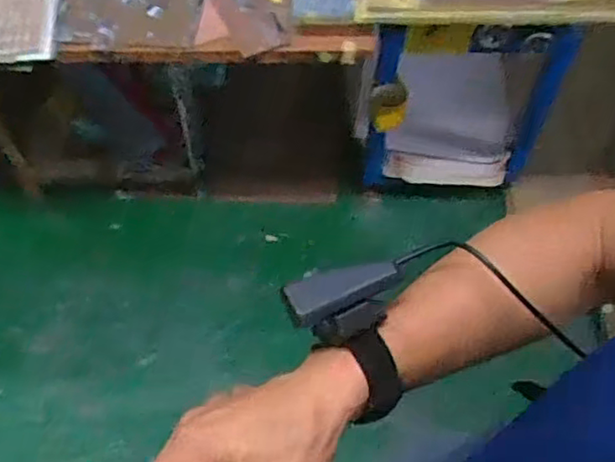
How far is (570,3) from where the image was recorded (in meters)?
1.098

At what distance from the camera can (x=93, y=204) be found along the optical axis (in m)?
1.818

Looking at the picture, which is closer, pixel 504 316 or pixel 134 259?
pixel 504 316

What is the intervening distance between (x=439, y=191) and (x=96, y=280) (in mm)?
977

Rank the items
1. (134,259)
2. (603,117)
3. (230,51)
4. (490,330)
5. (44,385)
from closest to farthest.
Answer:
1. (490,330)
2. (230,51)
3. (44,385)
4. (603,117)
5. (134,259)

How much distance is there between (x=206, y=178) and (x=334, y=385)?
4.900 ft

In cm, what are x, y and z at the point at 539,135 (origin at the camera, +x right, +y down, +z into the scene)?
(63.4, -26.1, 176.0)

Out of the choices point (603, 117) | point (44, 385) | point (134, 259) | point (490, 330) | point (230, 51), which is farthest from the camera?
point (134, 259)

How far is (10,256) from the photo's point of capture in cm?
177.9

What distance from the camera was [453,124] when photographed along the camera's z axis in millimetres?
1743

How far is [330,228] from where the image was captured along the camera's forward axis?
6.075 ft

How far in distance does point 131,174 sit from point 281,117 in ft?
1.480

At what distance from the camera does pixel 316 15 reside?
1068 millimetres

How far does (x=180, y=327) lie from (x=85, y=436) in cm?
34.0

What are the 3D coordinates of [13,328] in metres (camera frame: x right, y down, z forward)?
(-0.750, 0.250, 1.641)

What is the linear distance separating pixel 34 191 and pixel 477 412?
1417mm

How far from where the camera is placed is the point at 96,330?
1.657 m

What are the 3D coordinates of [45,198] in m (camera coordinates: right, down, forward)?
(-0.726, -0.090, 1.782)

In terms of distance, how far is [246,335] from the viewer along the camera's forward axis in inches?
65.47

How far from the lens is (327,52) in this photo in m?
1.092

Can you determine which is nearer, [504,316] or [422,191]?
[504,316]

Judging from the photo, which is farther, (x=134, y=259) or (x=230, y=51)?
(x=134, y=259)

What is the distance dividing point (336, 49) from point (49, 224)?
1.097 meters
